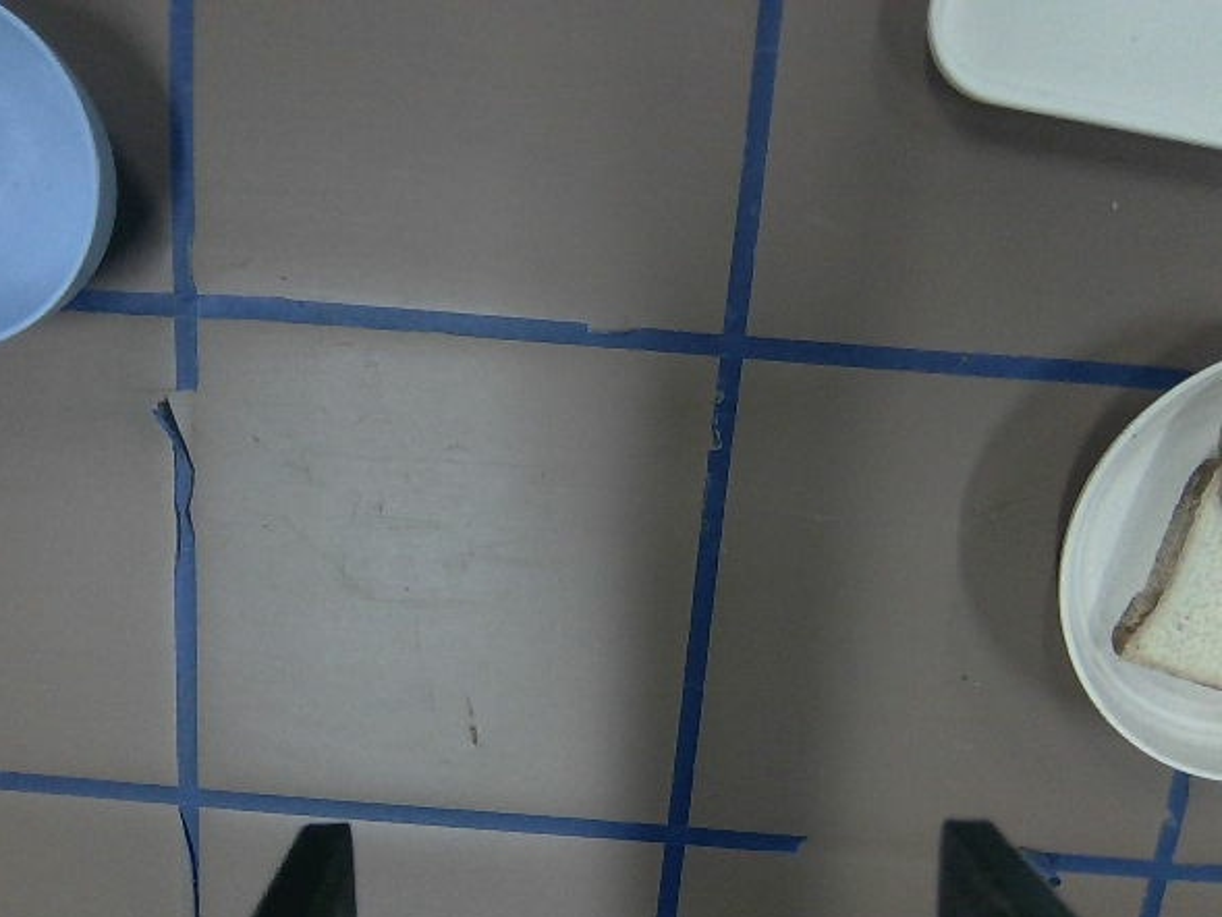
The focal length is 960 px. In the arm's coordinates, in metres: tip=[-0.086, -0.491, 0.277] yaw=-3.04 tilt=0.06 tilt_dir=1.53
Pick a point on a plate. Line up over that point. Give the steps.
Plate: at (1142, 498)
Spot straight below the gripper: (600, 522)
Offset right in the image ≈ 0.242 m
Offset up in the image ≈ 0.007 m
Image right, in the arm's axes = (cos(yaw), sin(yaw)) = (cos(-3.04), sin(-3.04)) = (-0.995, -0.101)
Image up, in the arm's axes = (-sin(yaw), cos(yaw)) = (0.101, -0.995)
Move = offset right × image right + offset up × image up = 0.242 × (-0.995, -0.101) + 0.007 × (0.101, -0.995) = (-0.240, -0.031) m
New position = tip + move = (-0.086, -0.491) + (-0.240, -0.031) = (-0.326, -0.522) m
Distance to move = √((-0.240)² + (-0.031)²) = 0.242 m
Lined up to begin with (within 0.02 m)? 0.242 ≥ 0.02, so no
